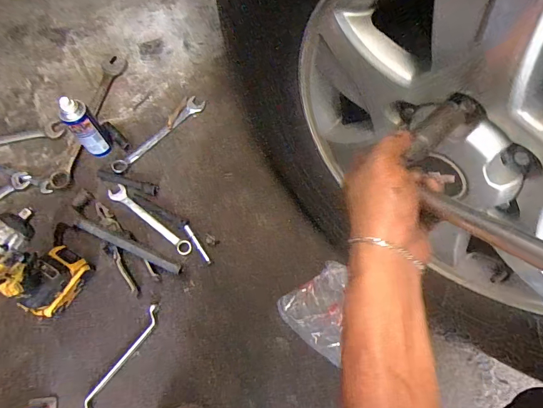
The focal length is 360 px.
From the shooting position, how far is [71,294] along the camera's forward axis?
2.134 ft

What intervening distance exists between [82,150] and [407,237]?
747 millimetres

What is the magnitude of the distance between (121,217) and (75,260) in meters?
0.123

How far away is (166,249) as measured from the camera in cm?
69.5

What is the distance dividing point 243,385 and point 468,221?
20.55 inches

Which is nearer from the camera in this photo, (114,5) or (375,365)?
(375,365)

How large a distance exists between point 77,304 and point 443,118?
0.676m

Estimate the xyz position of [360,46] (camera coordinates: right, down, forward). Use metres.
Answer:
(0.092, -0.162, 0.375)

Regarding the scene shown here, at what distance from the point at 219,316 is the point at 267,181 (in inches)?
11.08

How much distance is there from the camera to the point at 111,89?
860 millimetres

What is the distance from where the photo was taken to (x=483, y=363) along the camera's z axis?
0.645 m

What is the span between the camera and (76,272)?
643 mm

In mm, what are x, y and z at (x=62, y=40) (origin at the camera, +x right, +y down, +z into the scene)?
(-526, -412, 920)

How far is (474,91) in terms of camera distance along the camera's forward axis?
0.325 m

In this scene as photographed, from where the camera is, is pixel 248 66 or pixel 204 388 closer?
pixel 248 66

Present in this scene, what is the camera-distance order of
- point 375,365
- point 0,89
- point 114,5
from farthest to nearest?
point 114,5, point 0,89, point 375,365

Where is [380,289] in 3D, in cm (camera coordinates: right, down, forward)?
(7.4, 5.8, 24.7)

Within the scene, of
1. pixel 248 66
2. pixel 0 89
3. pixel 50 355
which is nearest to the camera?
pixel 248 66

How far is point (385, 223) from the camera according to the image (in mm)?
255

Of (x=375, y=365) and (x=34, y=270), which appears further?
(x=34, y=270)

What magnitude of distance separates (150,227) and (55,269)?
17.7cm

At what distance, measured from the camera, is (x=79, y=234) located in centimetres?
68.9

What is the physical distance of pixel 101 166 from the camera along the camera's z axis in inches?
30.29
